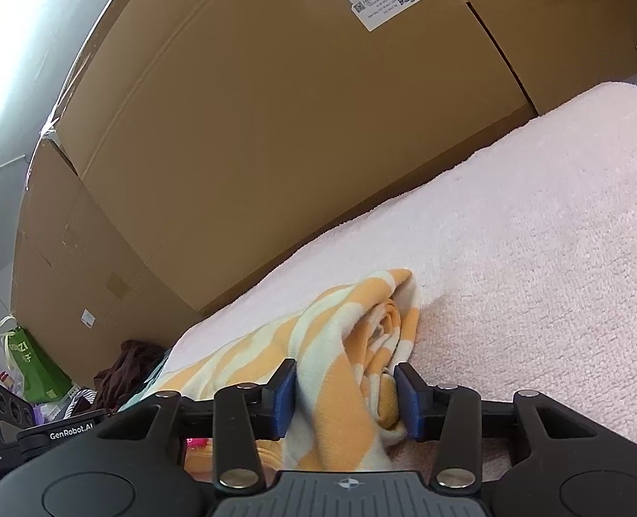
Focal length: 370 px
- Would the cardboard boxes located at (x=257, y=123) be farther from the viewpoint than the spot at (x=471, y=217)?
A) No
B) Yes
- B)
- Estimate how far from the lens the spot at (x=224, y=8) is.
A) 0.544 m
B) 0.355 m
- B)
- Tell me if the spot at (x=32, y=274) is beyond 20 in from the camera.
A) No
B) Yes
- B)
